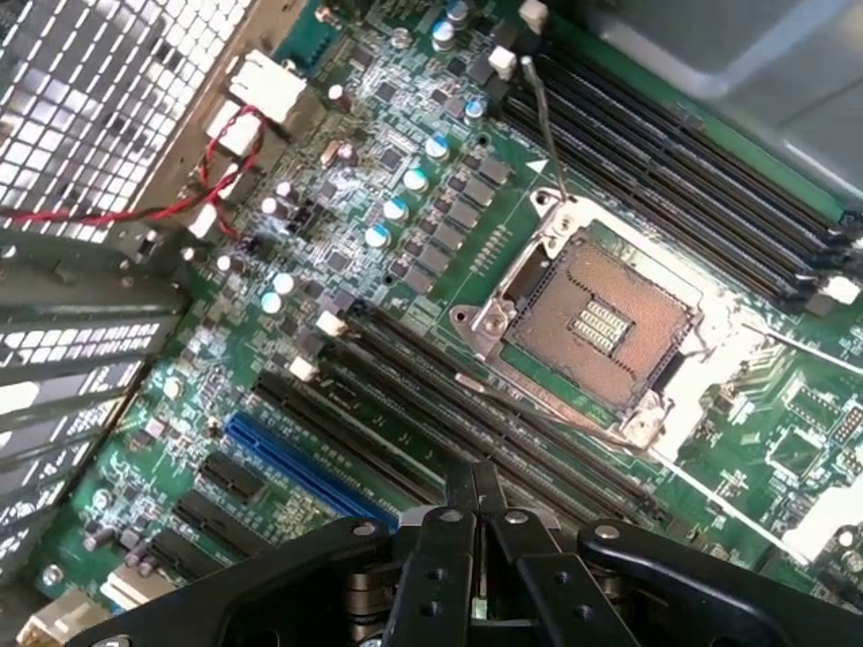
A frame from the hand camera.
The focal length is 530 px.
the motherboard located at (405, 204) depth (from camera): 209 millimeters
true distance the motherboard located at (405, 204) to the CPU socket located at (602, 321): 90 millimeters
the CPU socket located at (602, 321) aperture needed: 86 millimeters
the CPU socket located at (602, 321) distance from lens: 209 millimeters
